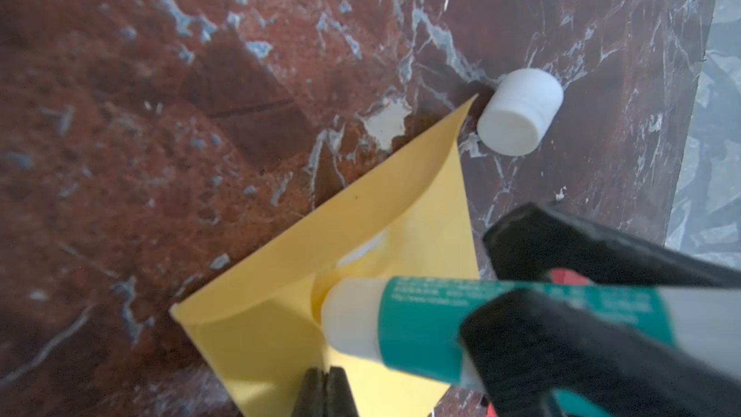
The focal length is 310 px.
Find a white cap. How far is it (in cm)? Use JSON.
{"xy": [519, 116], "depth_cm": 11.3}
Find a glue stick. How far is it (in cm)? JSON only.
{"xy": [423, 317], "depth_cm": 7.1}
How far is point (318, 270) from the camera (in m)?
0.09
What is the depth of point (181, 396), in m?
0.07
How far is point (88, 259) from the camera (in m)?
0.06
